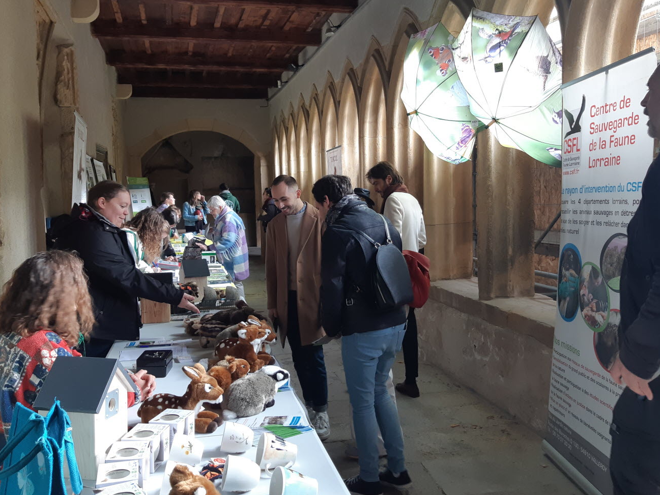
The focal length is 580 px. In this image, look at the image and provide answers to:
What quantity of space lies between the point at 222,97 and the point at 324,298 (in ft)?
40.6

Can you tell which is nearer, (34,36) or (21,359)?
(21,359)

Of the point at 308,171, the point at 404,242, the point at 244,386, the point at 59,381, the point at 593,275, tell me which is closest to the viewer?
the point at 59,381

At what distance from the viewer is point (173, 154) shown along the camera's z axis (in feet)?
62.8

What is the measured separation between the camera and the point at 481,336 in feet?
13.2

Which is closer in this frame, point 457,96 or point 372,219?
point 372,219

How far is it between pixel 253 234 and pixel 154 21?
10.9m

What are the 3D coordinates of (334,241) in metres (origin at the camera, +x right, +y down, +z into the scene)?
(0.02, -0.02, 2.51)

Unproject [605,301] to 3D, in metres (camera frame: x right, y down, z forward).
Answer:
(1.13, 0.22, 2.35)

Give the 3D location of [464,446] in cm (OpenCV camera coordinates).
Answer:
(75, 110, 322)

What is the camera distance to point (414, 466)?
300cm

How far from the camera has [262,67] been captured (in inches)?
430

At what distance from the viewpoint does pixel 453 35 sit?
395 centimetres

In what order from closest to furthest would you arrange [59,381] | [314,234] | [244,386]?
1. [59,381]
2. [244,386]
3. [314,234]

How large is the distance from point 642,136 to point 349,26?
5621 millimetres

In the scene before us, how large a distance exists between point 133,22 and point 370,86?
12.8ft

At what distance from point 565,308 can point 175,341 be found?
1.84m

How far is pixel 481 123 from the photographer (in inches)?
136

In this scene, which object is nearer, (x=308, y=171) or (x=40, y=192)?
(x=40, y=192)

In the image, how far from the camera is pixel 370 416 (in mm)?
2597

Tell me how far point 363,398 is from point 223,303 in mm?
1331

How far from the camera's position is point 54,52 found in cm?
575

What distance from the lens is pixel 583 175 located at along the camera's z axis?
2508 millimetres
